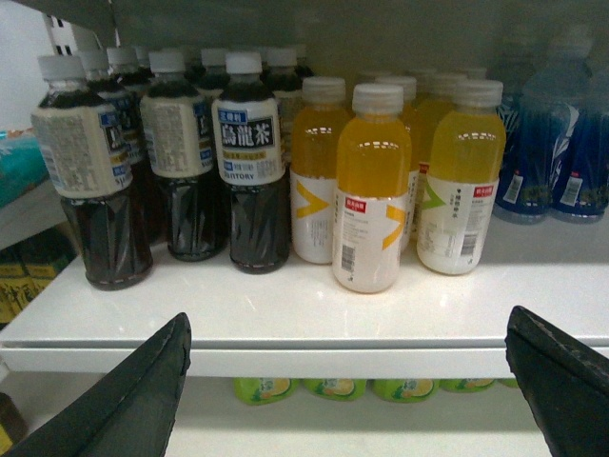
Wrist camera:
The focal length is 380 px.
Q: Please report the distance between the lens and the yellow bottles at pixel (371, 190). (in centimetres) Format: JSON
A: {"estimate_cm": 31.4}
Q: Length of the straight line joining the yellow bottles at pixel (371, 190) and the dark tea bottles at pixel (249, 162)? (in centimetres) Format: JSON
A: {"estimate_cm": 11.0}
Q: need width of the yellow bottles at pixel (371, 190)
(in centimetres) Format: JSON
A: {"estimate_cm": 6.0}
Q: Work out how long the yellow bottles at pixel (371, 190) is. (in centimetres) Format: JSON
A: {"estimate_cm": 18.6}
